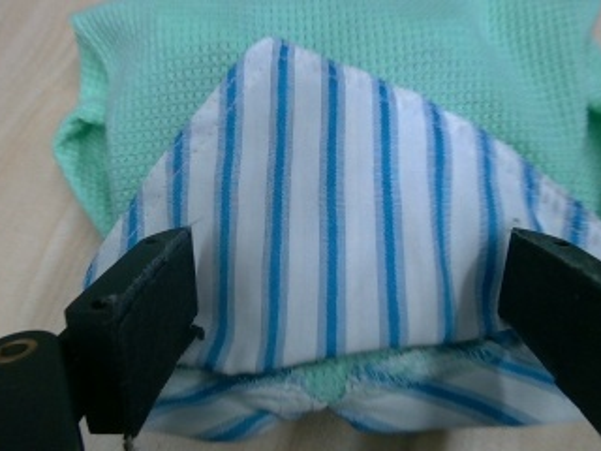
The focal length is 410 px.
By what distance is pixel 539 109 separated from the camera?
0.383 feet

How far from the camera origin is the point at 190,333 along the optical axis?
0.291 ft

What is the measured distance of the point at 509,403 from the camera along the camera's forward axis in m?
0.088

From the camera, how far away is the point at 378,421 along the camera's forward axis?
92 millimetres

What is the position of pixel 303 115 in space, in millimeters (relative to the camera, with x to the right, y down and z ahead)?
(1, -25, 94)

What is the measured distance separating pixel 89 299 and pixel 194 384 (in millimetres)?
40

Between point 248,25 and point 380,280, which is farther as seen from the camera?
point 248,25

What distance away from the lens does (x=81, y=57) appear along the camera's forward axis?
0.132 m

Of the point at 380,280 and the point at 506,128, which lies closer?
the point at 380,280

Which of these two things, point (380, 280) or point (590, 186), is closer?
point (380, 280)

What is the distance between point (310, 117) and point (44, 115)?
10.5 cm

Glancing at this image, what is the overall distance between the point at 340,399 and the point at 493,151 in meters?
0.067

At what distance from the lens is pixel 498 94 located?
0.114 metres

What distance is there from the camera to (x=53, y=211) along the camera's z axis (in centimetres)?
13.5

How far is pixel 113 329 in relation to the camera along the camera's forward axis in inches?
2.43

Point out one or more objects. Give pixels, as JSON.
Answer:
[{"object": "green knit", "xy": [367, 64]}]

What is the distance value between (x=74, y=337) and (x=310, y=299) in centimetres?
4.6

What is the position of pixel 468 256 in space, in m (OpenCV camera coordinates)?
(0.038, 0.007, 0.091)
